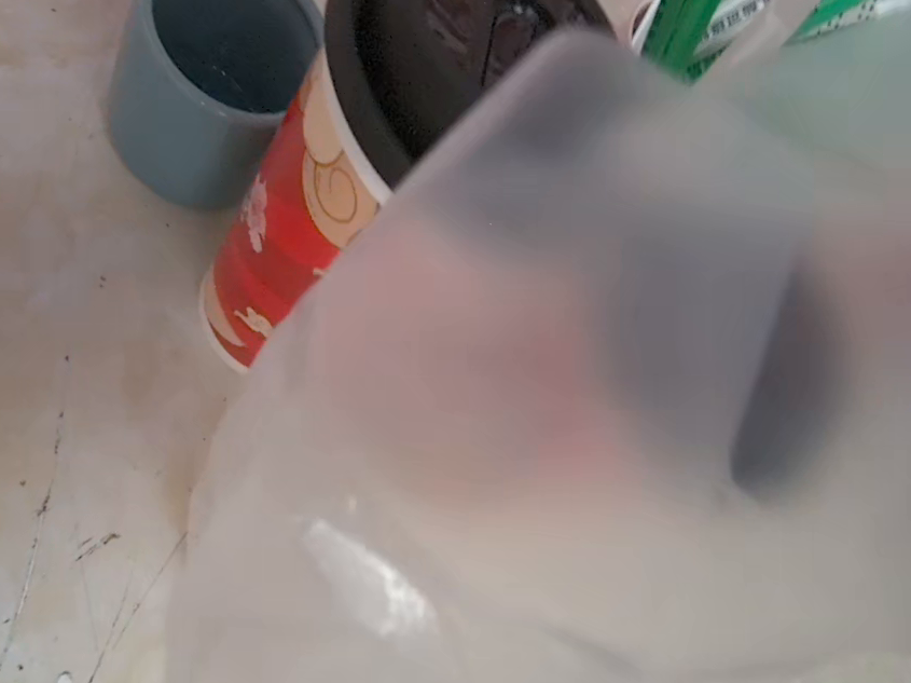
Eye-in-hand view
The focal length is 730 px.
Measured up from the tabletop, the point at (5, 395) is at 0 cm.
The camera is 29 cm above the tabletop.
